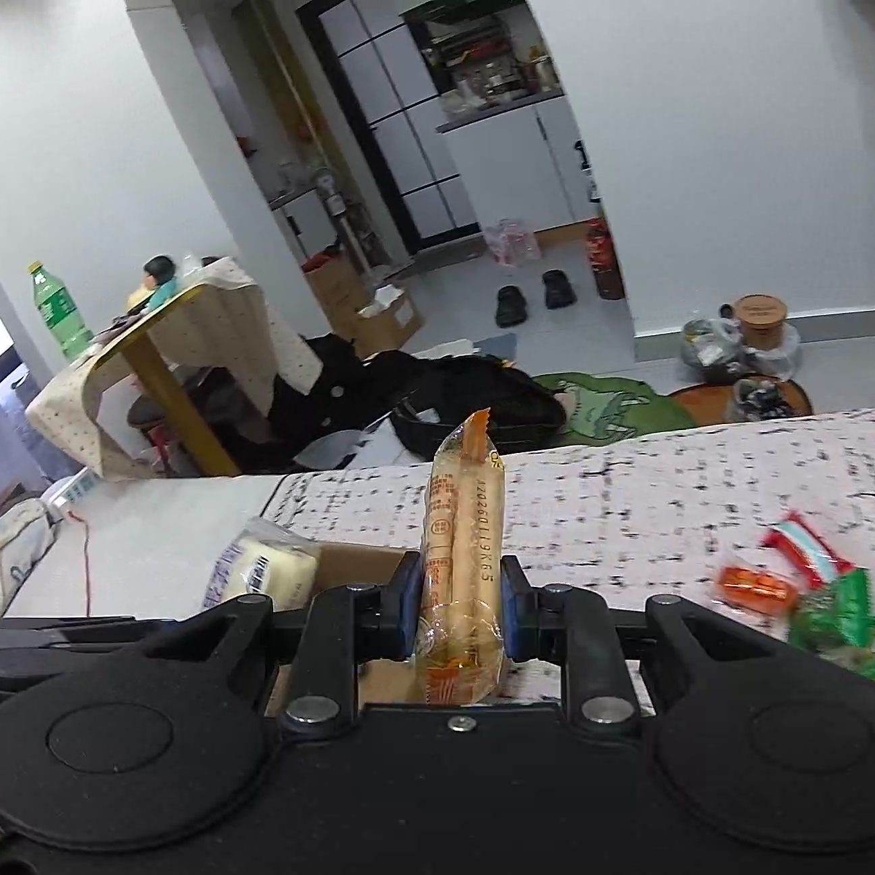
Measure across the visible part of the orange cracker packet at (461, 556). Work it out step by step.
Real size ≈ 2.0 cm
Endpoints: (423, 556), (501, 556)
Apparent size = 501 − 423 = 78 px
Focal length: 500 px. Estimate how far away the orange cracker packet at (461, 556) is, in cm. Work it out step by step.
Distance = focal length × real size ÷ apparent size = 500 × 2.0 ÷ 78 = 12.8 cm
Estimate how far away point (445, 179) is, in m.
2.797
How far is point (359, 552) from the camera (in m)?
0.314
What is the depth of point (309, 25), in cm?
221.0
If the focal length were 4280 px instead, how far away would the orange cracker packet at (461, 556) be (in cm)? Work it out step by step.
Distance = focal length × real size ÷ apparent size = 4280 × 2.0 ÷ 78 = 109.7 cm
